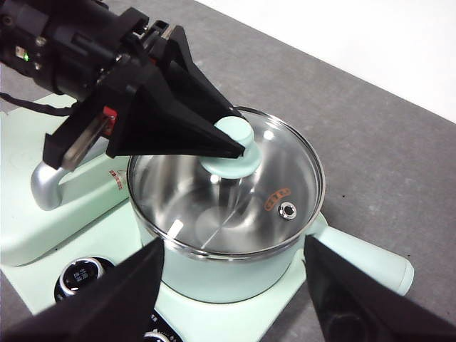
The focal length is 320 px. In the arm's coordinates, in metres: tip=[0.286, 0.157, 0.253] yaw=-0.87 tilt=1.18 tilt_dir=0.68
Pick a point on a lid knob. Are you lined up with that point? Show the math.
Lid knob: pixel (226, 167)
Where the gripper would land if lowered vertically: below the image
Offset right in the image ≈ -0.002 m
Offset up in the image ≈ 0.100 m
Image right, in the arm's axes = (cos(yaw), sin(yaw)) = (cos(-0.87), sin(-0.87)) = (0.645, -0.764)
Image up, in the arm's axes = (-sin(yaw), cos(yaw)) = (0.764, 0.645)
Move = offset right × image right + offset up × image up = -0.002 × (0.645, -0.764) + 0.100 × (0.764, 0.645) = (0.075, 0.066) m
Target = tip + move = (0.286, 0.157) + (0.075, 0.066) = (0.361, 0.223) m
Distance to move = √(0.075² + 0.066²) = 0.100 m
Lined up (within 0.02 m)? 0.100 ≥ 0.02, so no
